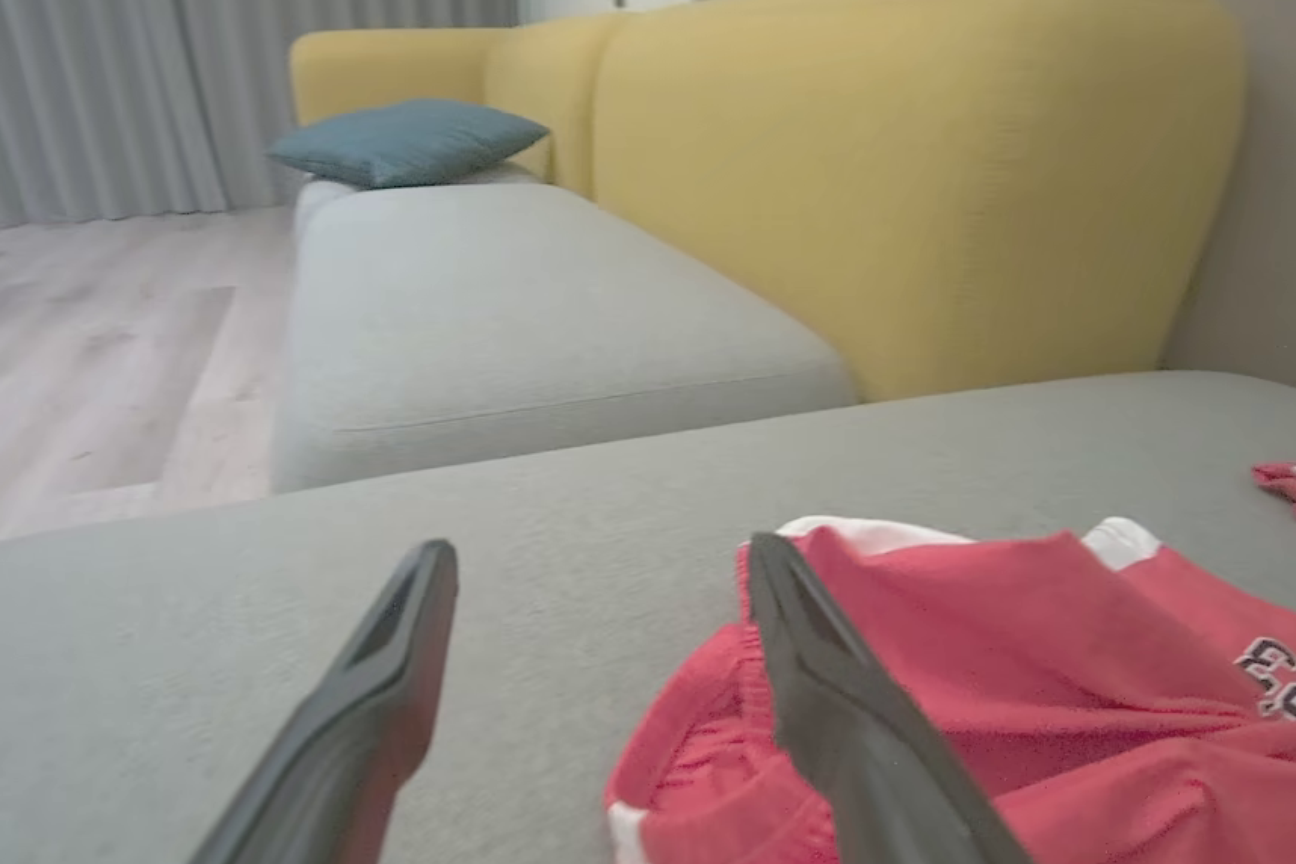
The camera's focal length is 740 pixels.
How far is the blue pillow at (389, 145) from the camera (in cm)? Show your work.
Actual size ≈ 62.9 cm
Edges: (276, 158), (546, 128)
Size in the image = √((546 - 276)² + (158 - 128)²) = 272 px
Distance = focal length · actual size / size in the image = 740 · 62.9 / 272 = 171.1 cm
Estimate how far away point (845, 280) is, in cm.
79.0
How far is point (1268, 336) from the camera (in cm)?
68.6
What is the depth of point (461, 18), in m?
3.247
